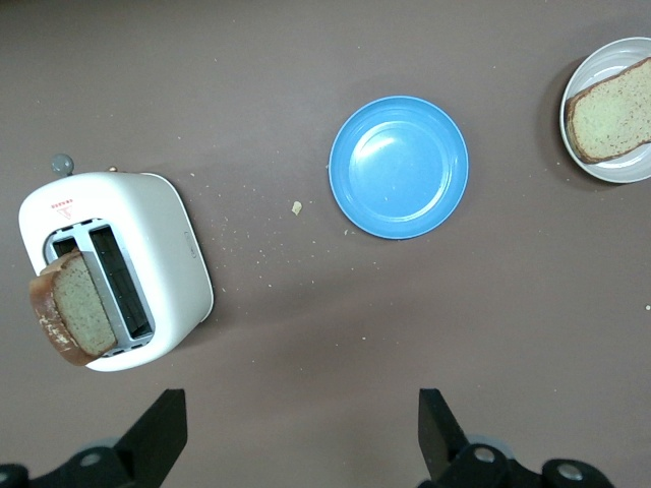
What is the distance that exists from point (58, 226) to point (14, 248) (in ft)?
0.788

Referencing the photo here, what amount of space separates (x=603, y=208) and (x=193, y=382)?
2.253 ft

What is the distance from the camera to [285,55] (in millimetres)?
551

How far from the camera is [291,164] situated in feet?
1.878

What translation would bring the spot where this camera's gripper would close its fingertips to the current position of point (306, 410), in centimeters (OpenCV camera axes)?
(-2.5, 19.6, 46.3)

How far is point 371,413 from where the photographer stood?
0.631 m

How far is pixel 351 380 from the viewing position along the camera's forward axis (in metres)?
0.622

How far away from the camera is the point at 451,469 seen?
10.0 cm

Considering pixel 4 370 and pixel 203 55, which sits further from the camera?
pixel 4 370

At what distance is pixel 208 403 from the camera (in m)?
0.620

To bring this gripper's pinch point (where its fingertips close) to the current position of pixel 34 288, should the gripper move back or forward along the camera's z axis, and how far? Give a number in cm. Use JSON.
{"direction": "forward", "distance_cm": 19.4}

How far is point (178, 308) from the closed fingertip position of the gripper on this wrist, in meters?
0.333

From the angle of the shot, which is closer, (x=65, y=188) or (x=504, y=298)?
(x=65, y=188)

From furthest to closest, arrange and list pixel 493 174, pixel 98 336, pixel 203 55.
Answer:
pixel 493 174
pixel 203 55
pixel 98 336

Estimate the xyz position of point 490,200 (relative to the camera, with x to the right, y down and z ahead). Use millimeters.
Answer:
(243, -71, 589)

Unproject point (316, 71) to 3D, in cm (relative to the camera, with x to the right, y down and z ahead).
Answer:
(-1.7, -25.0, 55.5)

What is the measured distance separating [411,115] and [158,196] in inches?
14.11

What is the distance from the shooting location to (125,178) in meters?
0.446

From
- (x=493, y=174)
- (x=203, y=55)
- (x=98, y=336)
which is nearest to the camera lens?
(x=98, y=336)

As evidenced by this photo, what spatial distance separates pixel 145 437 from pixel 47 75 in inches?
24.46

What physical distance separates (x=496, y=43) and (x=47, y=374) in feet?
2.745

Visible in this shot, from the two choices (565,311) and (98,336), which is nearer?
(98,336)

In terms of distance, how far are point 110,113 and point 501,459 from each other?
0.626m

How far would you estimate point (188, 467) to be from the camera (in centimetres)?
63.6

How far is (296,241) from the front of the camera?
1.931 feet

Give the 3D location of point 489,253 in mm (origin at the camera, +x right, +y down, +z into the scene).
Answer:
(246, 8, 600)

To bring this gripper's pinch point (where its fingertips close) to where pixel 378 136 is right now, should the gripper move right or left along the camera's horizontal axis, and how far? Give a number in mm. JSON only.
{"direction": "right", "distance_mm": 82}
